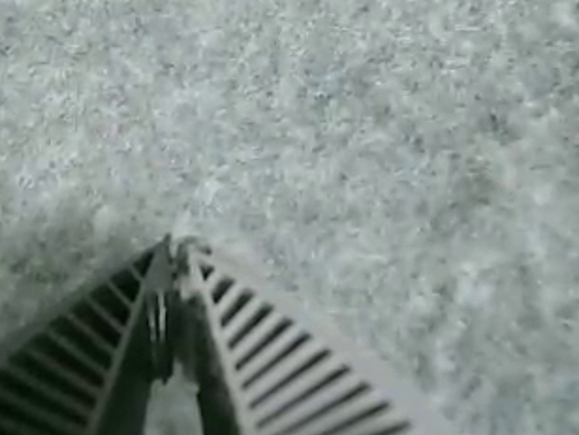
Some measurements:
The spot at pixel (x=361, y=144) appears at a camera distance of 16 centimeters.
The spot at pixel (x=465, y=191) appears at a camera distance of 16 centimeters.
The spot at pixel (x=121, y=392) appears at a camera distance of 10 centimeters.
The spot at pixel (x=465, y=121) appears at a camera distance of 16 centimeters.
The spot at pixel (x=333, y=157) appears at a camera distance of 16 centimeters.
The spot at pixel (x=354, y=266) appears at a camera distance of 16 centimeters.
